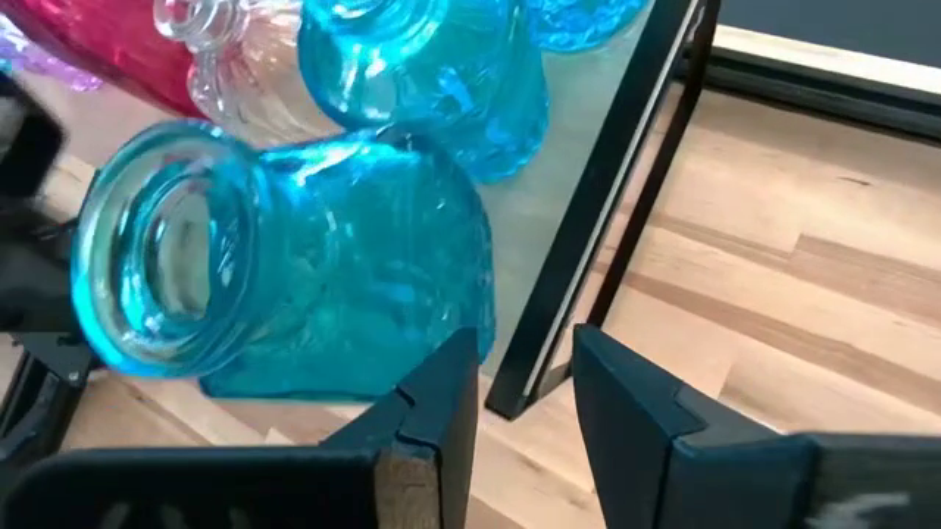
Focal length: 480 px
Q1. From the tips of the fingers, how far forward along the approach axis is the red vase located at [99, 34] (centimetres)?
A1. 12.6 centimetres

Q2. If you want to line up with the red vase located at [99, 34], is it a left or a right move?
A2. Left

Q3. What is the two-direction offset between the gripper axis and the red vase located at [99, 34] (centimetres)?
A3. 17.2 centimetres to the left and 7.7 centimetres up

